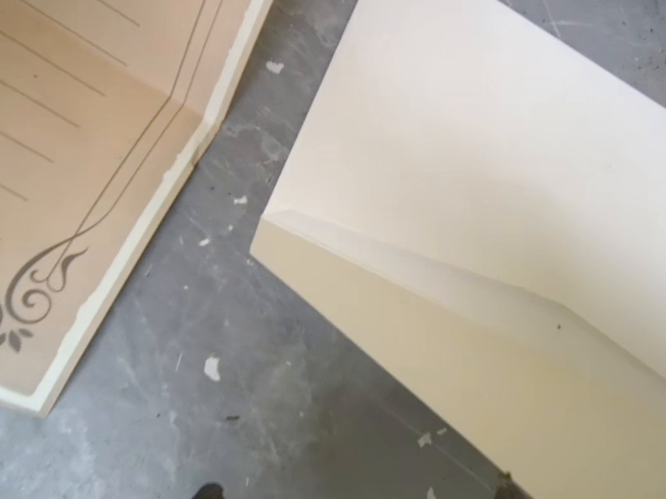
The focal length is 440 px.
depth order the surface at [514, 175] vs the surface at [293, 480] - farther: surface at [514, 175]
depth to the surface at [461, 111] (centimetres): 16
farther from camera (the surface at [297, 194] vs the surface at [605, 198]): surface at [605, 198]
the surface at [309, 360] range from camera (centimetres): 14
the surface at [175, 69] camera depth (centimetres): 14
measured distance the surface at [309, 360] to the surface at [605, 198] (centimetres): 13
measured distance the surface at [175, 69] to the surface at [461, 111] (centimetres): 10
